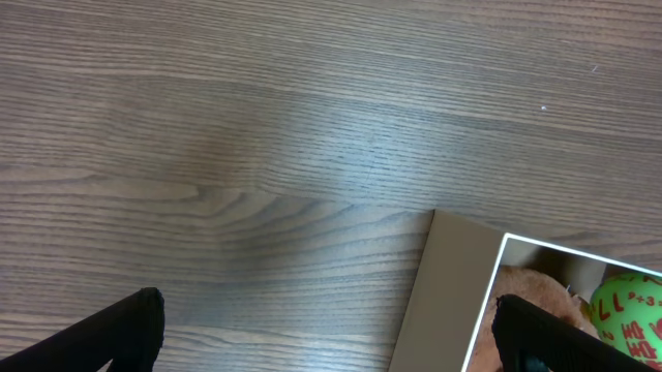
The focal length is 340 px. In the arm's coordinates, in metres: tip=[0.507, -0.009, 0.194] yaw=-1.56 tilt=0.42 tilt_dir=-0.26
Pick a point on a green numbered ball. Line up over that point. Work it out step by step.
Green numbered ball: pixel (626, 301)
Where the gripper would land: (304, 213)
Error right in the image ~ 0.213 m
Error up in the image ~ -0.048 m
Image right, in the arm's axes = (cos(yaw), sin(yaw)) = (cos(-1.56), sin(-1.56)) = (0.011, -1.000)
Image up, in the arm's axes = (-sin(yaw), cos(yaw)) = (1.000, 0.011)
Move = error right * image right + error up * image up = 0.213 * (0.011, -1.000) + (-0.048) * (1.000, 0.011) = (-0.046, -0.214) m
Goal = tip + move = (0.507, -0.009) + (-0.046, -0.214) = (0.461, -0.223) m
Length of the move = sqrt((-0.046)**2 + (-0.214)**2) = 0.219 m
Lined up before moving (within 0.02 m)? 0.219 >= 0.02, so no
